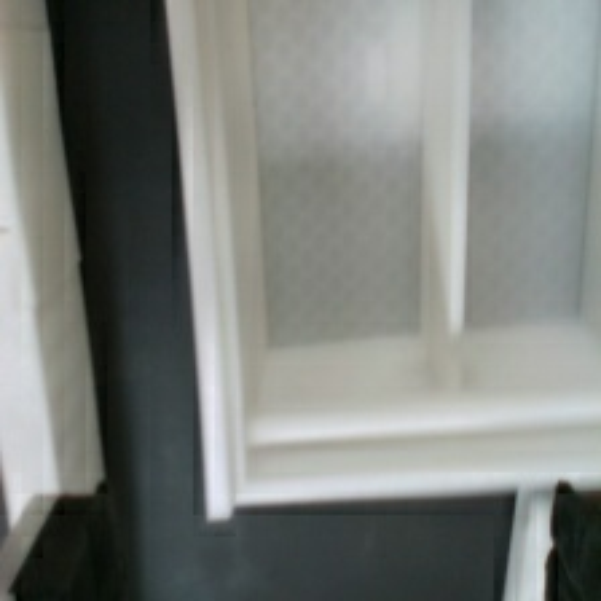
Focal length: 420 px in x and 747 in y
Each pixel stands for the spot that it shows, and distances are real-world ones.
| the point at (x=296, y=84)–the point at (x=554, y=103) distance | 9 centimetres |
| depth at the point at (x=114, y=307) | 17 centimetres |
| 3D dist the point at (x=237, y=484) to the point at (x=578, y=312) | 14 centimetres |
